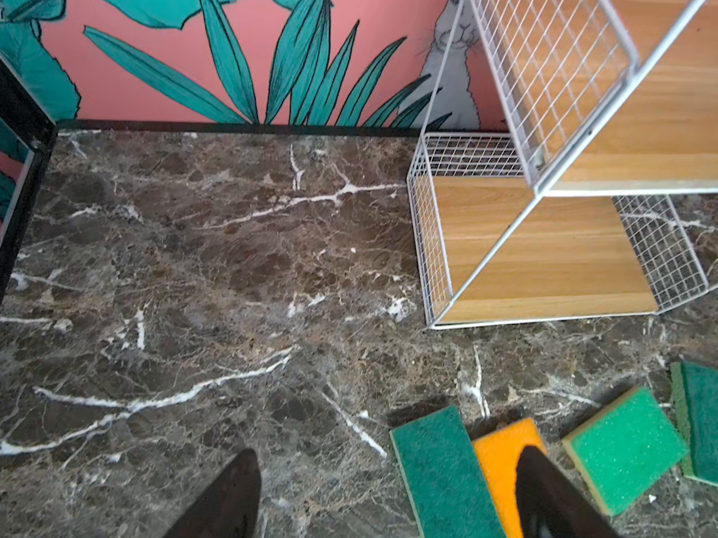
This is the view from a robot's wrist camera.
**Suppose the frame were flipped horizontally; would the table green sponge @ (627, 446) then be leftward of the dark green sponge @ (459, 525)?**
yes

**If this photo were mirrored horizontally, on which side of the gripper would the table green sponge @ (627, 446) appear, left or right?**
left

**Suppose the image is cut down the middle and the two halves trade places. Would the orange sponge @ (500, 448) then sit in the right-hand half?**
no

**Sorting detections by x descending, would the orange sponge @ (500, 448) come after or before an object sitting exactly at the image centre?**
before

